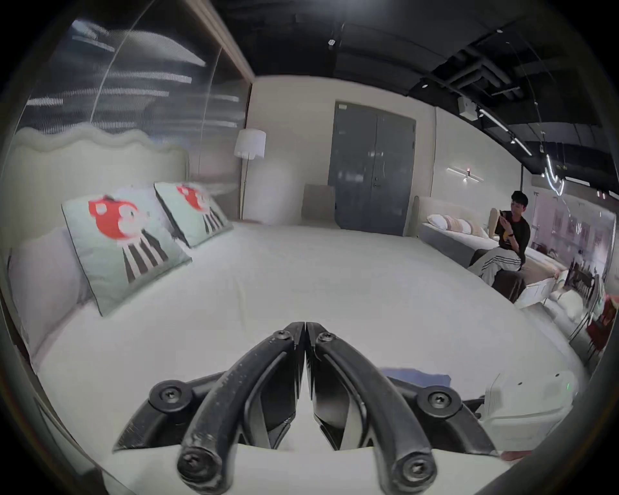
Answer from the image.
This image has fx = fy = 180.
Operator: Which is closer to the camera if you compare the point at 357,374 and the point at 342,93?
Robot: the point at 357,374
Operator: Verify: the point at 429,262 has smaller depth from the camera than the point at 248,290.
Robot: no
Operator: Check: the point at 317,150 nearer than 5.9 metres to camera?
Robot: yes
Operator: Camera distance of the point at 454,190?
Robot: It's roughly 2.71 metres from the lens.
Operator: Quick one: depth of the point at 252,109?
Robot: Somewhere near 2.30 metres.
